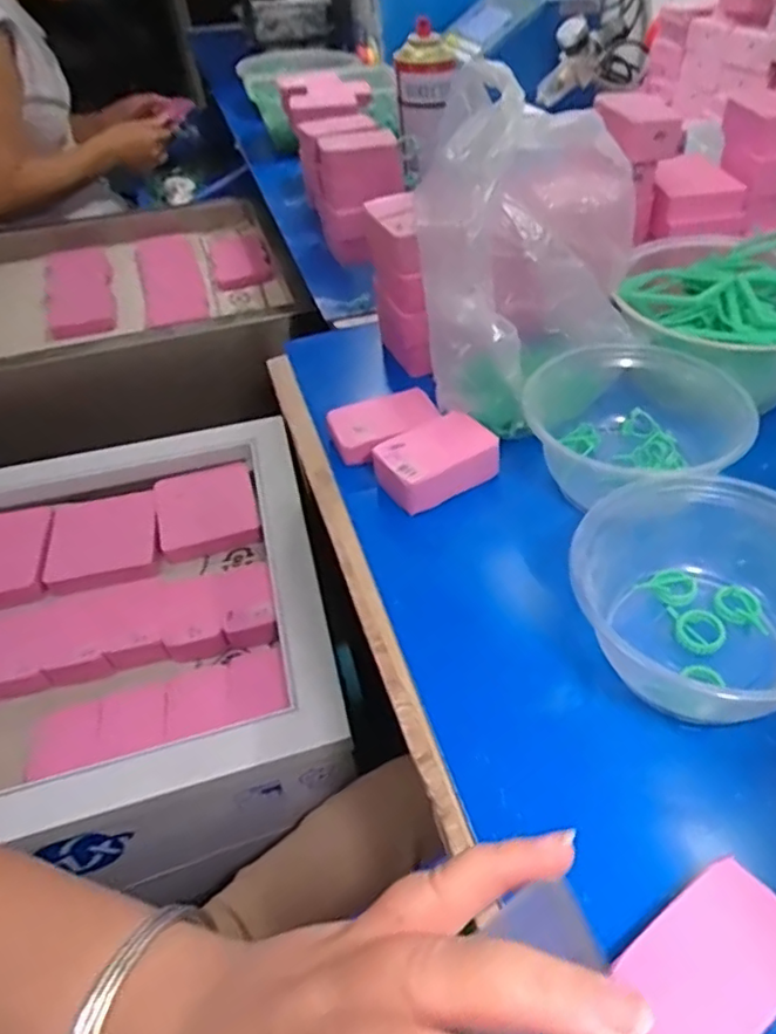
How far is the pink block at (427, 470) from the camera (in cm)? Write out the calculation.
Opposite edges: (382, 488), (496, 436)
Real size ≈ 8.2 cm
Size in the image = sqrt((496 - 382)^2 + (488 - 436)^2) = 125 px
Focal length ≈ 700 px
Distance from the camera = focal length * real size / size in the image = 700 * 8.2 / 125 = 45.9 cm
